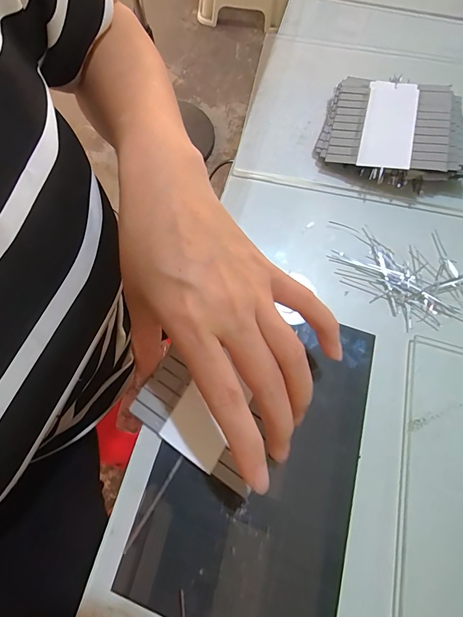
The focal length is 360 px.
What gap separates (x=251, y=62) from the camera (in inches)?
50.81

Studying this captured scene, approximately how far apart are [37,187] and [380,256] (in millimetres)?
225

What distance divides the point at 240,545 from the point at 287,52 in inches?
15.21

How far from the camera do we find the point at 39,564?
0.308 metres

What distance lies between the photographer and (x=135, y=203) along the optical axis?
0.585ft

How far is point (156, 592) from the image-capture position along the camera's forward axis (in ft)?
0.658

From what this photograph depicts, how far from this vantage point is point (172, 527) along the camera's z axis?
8.18 inches

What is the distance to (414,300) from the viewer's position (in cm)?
25.5

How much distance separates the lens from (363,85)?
283 mm

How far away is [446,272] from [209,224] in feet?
0.574

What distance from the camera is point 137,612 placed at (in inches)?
7.78

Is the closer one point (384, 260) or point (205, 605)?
point (205, 605)

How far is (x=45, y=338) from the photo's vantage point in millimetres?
197

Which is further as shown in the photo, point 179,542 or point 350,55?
point 350,55

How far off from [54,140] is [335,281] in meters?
0.199

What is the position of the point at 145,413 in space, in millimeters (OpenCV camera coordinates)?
(-52, 59, 219)

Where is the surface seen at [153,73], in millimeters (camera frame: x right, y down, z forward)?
(-57, -173, 233)

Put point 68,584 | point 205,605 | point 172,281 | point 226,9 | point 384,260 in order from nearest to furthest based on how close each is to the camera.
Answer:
point 172,281 < point 205,605 < point 384,260 < point 68,584 < point 226,9

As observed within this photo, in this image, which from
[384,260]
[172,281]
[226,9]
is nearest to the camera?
[172,281]

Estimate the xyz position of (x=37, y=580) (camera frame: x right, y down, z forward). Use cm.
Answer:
(-15.4, 20.8, 30.0)
